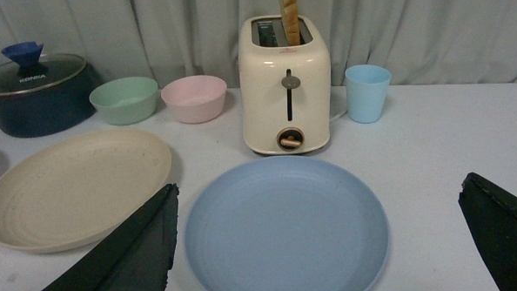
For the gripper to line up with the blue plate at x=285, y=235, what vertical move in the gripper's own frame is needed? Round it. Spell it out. Down ten inches.
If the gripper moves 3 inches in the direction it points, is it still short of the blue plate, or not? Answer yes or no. Yes.
